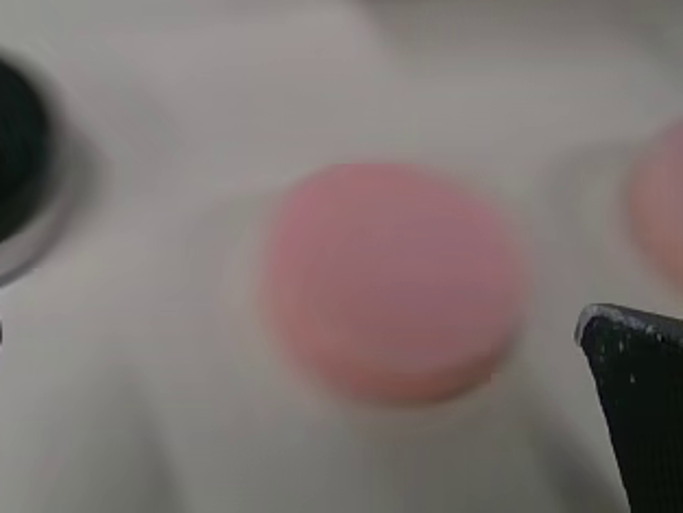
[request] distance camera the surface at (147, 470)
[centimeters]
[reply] 15.2cm
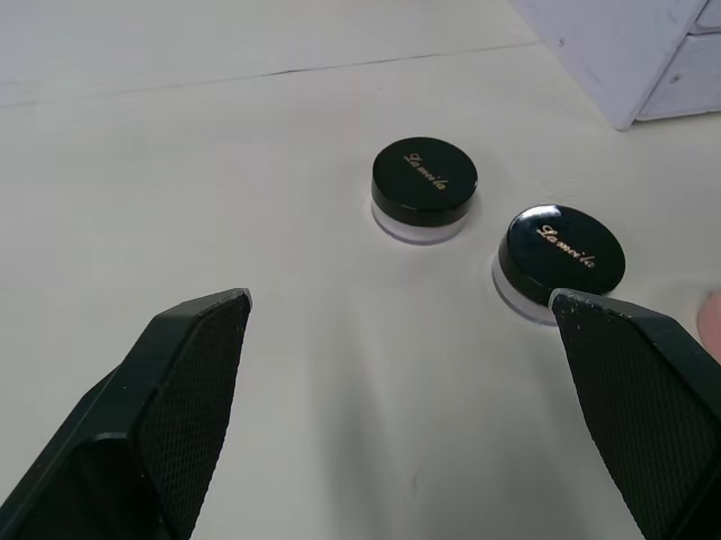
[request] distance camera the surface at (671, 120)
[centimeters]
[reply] 28.2cm
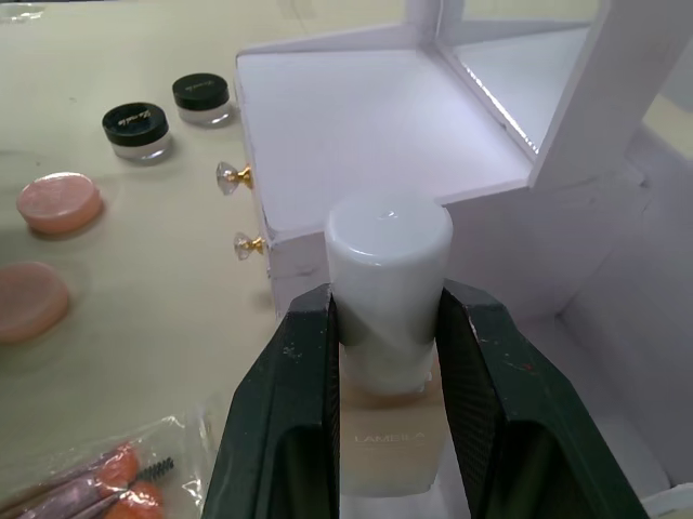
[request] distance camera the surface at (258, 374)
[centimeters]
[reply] 6.7cm
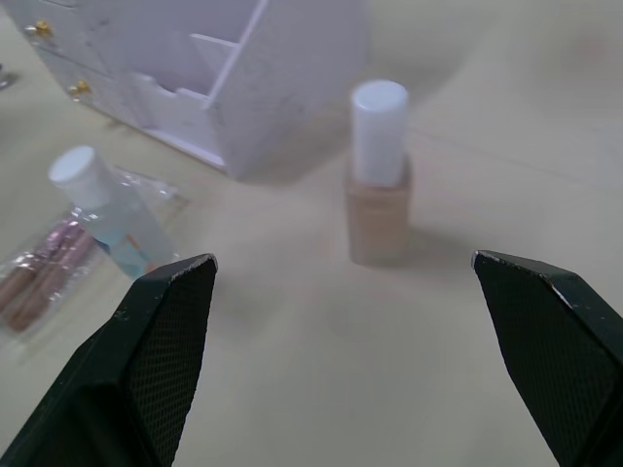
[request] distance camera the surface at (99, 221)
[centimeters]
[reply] 18.3cm
